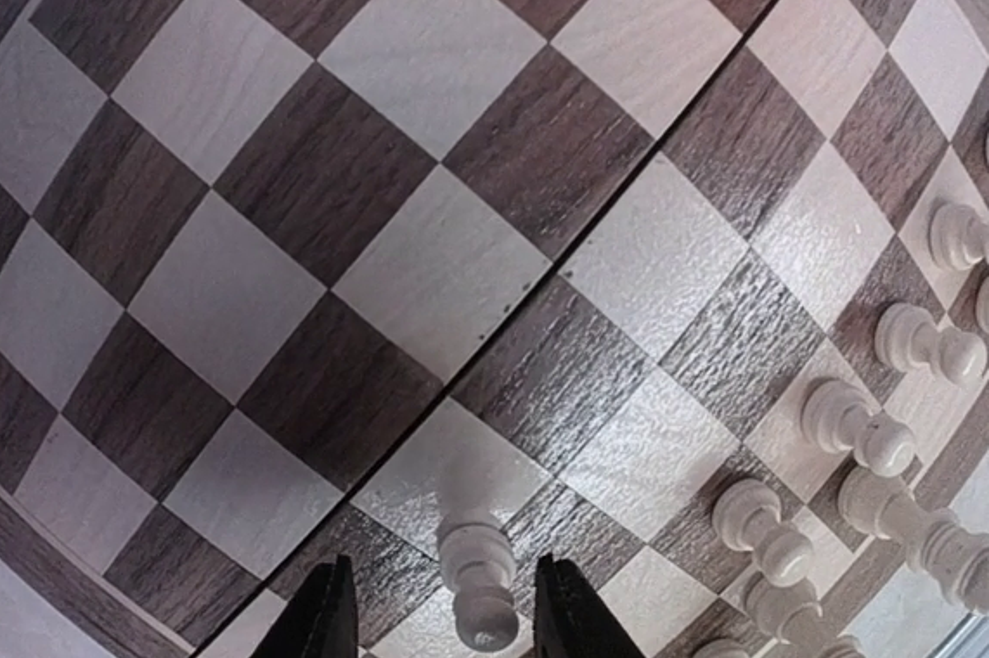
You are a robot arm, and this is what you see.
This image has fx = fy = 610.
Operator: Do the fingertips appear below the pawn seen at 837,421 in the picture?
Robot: Yes
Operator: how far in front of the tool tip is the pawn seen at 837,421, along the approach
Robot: 0.9 in
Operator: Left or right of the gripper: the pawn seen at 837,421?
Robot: Right
